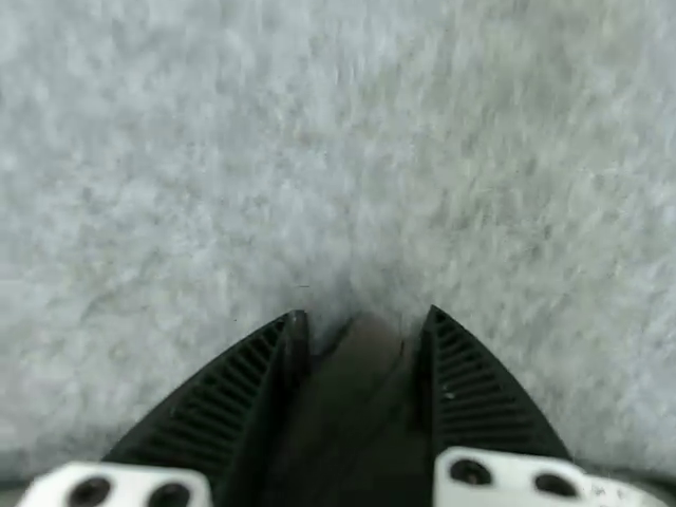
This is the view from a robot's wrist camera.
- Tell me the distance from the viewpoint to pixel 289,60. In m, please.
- 0.108 m
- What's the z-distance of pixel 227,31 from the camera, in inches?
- 4.1 in
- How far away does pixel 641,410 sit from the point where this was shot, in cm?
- 16.7 cm
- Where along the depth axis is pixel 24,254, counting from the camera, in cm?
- 10.6 cm
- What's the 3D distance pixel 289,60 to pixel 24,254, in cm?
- 7.3 cm
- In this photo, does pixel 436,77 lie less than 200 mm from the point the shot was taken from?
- yes
